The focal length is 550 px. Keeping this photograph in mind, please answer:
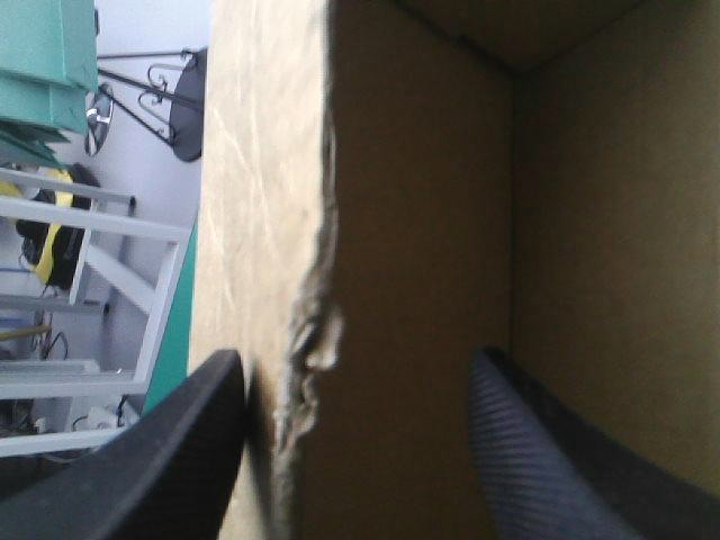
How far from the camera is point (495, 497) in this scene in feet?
0.332

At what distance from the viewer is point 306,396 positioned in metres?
0.106

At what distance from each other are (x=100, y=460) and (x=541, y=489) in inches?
2.38

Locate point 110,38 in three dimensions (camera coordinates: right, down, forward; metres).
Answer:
(-1.411, -1.174, 3.235)

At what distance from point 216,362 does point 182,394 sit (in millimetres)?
13

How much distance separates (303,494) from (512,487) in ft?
0.123

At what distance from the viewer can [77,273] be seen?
3593 millimetres

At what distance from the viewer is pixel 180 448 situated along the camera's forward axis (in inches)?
3.12

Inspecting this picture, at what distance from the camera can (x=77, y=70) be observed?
213.1 centimetres

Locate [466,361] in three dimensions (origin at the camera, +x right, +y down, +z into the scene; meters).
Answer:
(0.028, 0.031, 0.143)

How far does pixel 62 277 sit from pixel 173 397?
416.9cm

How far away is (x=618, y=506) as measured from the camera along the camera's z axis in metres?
0.064

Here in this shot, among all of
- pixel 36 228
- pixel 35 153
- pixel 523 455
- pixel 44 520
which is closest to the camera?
pixel 44 520

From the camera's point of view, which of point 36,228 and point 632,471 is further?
point 36,228

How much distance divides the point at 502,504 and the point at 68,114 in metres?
2.406

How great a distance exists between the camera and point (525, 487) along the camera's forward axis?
8.5 centimetres

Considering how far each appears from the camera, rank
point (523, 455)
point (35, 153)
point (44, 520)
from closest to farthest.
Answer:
point (44, 520) → point (523, 455) → point (35, 153)

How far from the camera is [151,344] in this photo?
262.3 centimetres

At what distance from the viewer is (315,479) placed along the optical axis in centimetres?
10.5

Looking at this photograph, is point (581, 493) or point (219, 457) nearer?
point (581, 493)

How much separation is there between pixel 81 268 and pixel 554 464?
12.901ft

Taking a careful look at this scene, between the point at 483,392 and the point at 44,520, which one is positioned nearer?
the point at 44,520

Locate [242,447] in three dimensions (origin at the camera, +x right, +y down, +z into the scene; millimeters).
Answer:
(-23, 42, 114)
